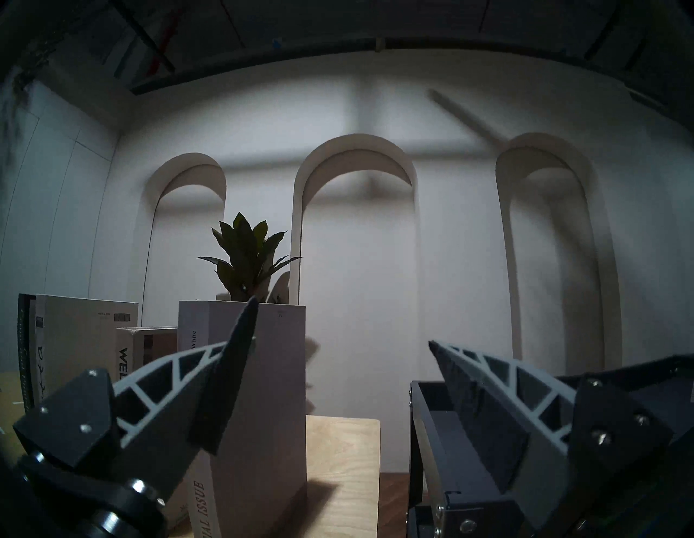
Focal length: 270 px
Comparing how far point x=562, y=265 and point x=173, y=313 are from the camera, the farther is point x=173, y=313.
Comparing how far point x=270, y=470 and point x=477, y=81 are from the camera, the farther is point x=477, y=81.
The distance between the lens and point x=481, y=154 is one hundred fifty-nine centimetres.
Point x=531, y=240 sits one hundred sixty-five centimetres from the camera.
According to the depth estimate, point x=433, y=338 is one hundred forty-five centimetres from the camera.
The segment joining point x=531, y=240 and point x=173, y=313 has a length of two hundred fifty-nine centimetres.
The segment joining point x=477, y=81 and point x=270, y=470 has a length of two hundred thirty-eight centimetres.
